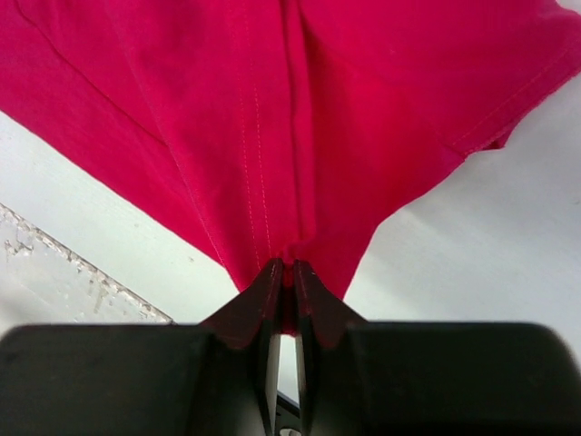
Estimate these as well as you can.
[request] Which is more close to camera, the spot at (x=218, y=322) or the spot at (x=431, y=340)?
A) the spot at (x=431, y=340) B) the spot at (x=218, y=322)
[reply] A
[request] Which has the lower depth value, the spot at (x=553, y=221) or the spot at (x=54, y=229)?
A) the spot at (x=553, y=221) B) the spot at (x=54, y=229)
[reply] A
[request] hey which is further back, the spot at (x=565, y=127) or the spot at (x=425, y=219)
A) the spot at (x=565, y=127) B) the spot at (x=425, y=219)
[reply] B
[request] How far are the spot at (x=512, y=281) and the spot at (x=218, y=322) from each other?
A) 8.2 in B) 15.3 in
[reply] A
